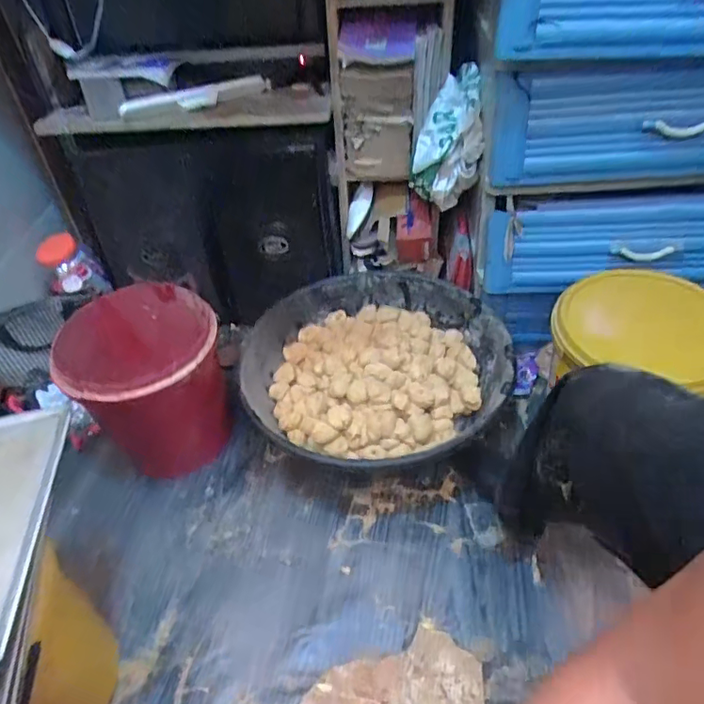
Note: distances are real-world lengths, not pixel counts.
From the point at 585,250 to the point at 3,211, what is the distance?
1301 mm

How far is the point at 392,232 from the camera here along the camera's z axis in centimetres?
124.6

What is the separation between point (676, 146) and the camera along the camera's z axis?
831 millimetres

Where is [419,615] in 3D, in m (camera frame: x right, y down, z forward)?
(0.110, 0.429, 0.860)

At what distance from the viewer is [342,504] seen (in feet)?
3.257

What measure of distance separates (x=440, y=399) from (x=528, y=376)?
0.745 ft

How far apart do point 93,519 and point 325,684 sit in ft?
1.777

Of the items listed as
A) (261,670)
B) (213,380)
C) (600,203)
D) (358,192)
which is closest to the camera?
(261,670)

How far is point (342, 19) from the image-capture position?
3.385 ft

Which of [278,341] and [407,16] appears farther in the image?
[278,341]

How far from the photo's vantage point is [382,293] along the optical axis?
49.35 inches

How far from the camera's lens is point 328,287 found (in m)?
1.270

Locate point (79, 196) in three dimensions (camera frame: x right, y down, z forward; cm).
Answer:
(-64.4, -36.8, 124.6)

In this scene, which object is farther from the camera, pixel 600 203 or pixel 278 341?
pixel 278 341

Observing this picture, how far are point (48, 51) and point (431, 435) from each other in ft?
3.601

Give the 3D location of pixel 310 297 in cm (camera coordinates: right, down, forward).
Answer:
(-10.1, -13.0, 126.6)

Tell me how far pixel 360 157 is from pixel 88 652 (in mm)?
1056

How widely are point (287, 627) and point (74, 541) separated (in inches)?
17.57

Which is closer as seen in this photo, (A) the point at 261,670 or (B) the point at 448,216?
(A) the point at 261,670

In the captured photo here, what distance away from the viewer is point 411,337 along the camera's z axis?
1.192 meters

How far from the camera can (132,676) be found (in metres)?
0.816

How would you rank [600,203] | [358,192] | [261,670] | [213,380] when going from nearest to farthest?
[261,670], [600,203], [213,380], [358,192]

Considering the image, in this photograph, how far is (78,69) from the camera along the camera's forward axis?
3.599ft
